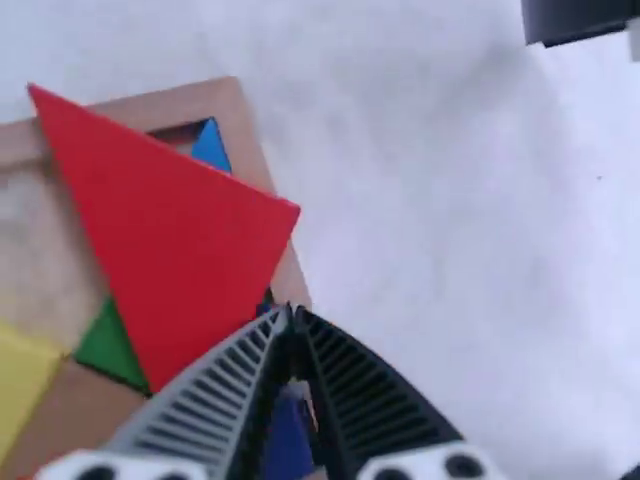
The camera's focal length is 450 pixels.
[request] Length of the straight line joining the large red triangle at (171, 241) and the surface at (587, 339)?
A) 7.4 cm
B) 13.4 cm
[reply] B)
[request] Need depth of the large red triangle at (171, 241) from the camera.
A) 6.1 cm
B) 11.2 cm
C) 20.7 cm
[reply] B)
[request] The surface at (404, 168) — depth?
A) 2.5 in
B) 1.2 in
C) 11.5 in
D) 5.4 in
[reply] D)
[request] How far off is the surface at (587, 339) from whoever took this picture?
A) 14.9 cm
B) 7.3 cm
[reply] A)
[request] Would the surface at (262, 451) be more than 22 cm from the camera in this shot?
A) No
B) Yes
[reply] A)
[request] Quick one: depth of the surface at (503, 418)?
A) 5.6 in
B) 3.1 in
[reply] A)
